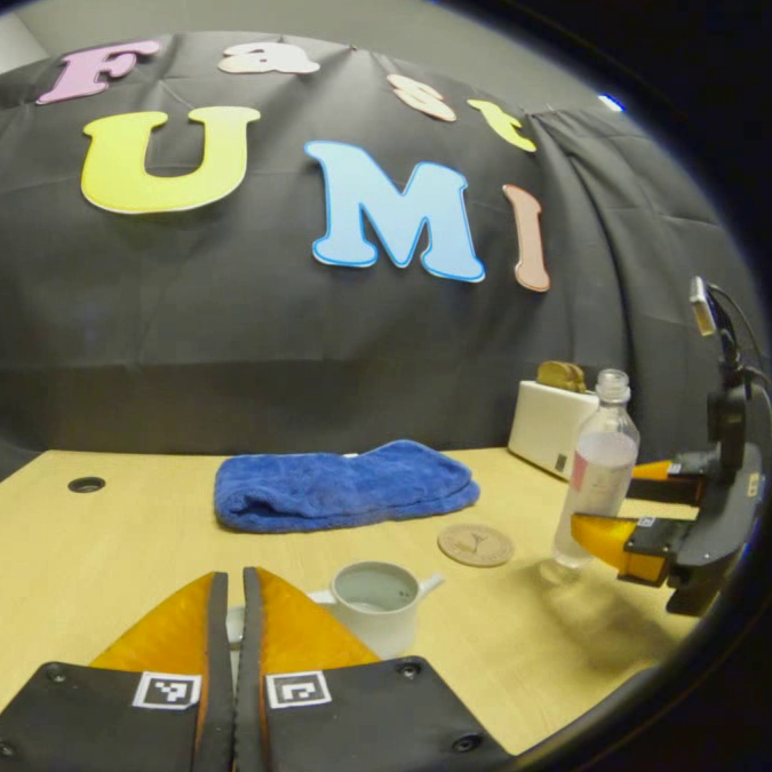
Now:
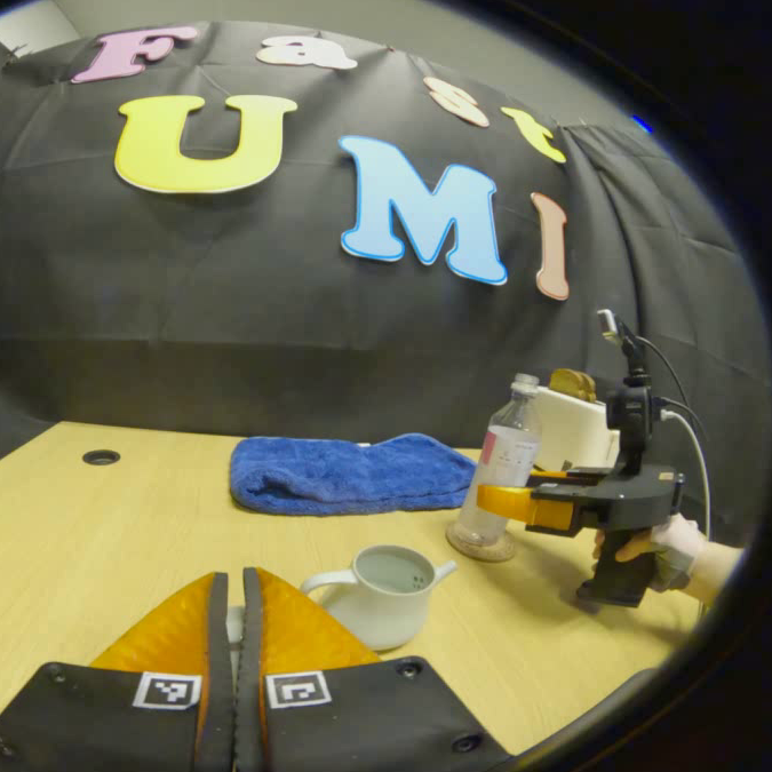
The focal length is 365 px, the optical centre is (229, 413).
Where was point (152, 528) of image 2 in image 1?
[137, 554]
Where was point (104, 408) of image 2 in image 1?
[88, 436]
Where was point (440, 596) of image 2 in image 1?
[429, 607]
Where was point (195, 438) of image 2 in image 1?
[178, 461]
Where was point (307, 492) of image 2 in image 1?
[291, 509]
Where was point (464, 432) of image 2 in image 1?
[453, 435]
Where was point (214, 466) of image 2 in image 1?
[198, 487]
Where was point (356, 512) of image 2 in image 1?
[342, 526]
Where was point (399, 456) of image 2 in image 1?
[387, 465]
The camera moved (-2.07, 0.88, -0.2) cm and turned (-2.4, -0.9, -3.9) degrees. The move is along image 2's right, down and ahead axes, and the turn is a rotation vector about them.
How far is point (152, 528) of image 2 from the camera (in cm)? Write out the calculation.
In image 1: (137, 554)
Lens distortion: too large to triangulate
Estimated depth ≈ 35.6 cm
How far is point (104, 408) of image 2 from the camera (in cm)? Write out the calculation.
In image 1: (88, 436)
Lens distortion: too large to triangulate
Estimated depth ≈ 65.5 cm
